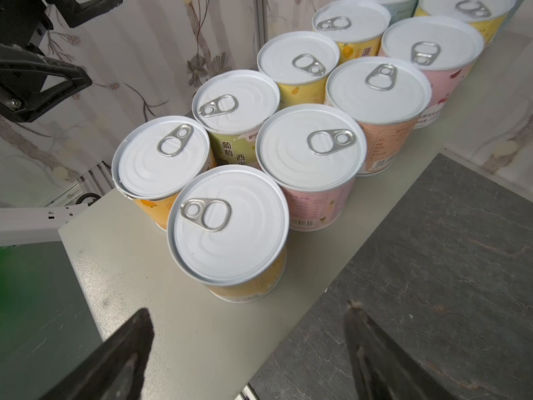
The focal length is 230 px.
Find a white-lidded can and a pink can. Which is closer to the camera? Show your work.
White-lidded can: pixel (311, 140), depth ≈ 16.3 cm
Pink can: pixel (440, 43), depth ≈ 19.4 cm
Compare the depths: 16.3 < 19.4
Closer: white-lidded can
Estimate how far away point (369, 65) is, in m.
0.194
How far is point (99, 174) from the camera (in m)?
0.728
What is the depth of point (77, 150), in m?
0.680
